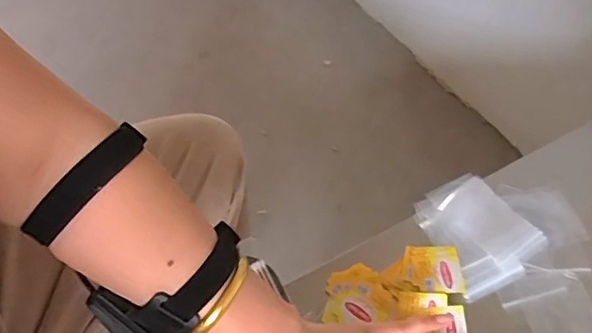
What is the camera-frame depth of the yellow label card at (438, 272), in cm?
49.6
